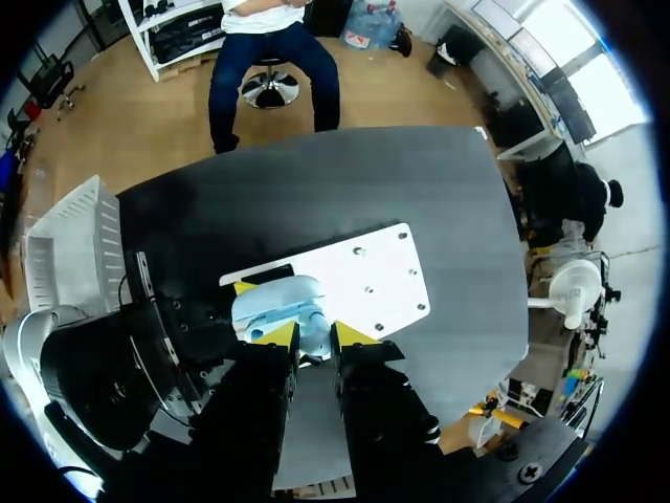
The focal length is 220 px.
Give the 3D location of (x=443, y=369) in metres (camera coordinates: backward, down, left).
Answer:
(-0.332, 0.242, -0.233)

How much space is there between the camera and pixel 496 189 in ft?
1.365

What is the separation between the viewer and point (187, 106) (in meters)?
1.052

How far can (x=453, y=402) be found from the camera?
1.083 ft

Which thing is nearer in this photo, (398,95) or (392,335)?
(392,335)

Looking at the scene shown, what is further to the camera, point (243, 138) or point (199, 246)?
point (243, 138)

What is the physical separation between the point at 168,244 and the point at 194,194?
0.286ft

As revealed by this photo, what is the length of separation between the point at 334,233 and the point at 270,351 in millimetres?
252

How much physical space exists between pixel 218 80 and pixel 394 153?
2.655 ft

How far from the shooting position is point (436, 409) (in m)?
0.321

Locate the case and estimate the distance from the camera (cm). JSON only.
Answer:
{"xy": [274, 302], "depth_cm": 10.1}

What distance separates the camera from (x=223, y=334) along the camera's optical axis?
0.277 metres

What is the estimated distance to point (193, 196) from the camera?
0.293 metres

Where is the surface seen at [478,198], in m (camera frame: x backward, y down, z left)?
(-0.395, -0.101, -0.345)

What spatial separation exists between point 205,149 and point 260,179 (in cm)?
103.3

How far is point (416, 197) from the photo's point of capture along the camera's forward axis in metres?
0.359

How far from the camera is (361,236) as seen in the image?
0.323 metres

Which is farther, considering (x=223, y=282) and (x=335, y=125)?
(x=335, y=125)
